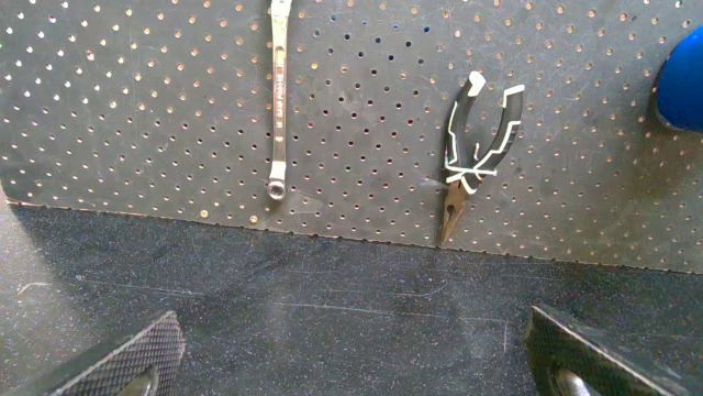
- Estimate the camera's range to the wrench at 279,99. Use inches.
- approximately 12.3 inches
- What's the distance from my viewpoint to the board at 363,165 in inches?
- approximately 13.7 inches
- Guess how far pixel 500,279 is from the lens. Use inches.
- approximately 13.7 inches
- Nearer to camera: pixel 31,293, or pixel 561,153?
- pixel 31,293
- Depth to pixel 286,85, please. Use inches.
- approximately 12.4 inches
